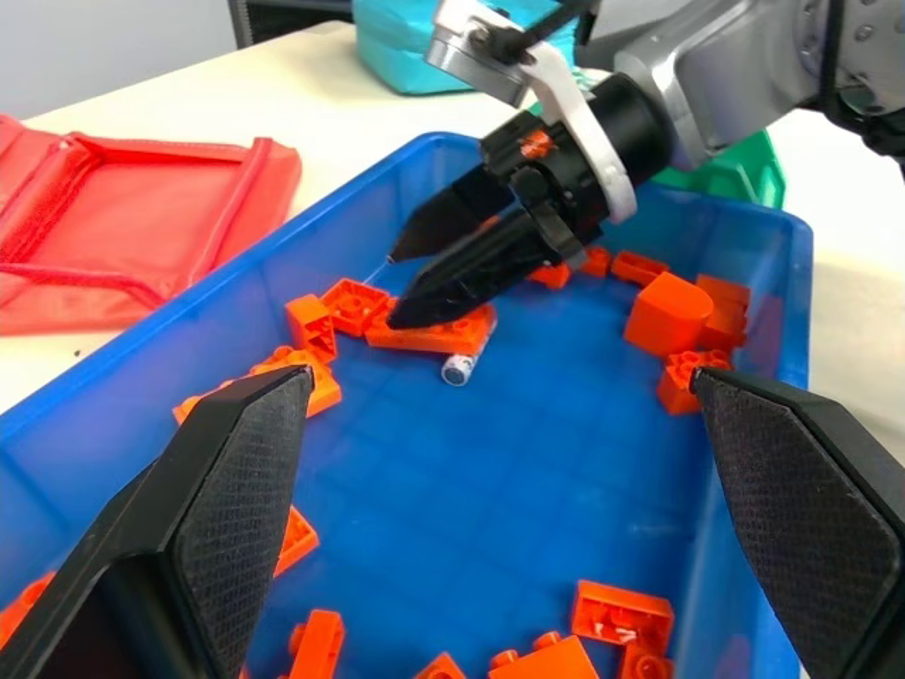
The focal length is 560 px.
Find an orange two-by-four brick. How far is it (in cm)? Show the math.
Pixel: (608, 614)
Opposite edges: (575, 606), (671, 629)
Size in the image = sqrt((671 - 575)^2 + (629 - 606)^2) = 99 px
Real size: about 3.1 cm
Distance from the camera = focal length * real size / size in the image = 560 * 3.1 / 99 = 17.5 cm
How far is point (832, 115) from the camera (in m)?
0.22
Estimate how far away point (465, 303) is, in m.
0.24
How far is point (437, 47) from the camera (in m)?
0.20
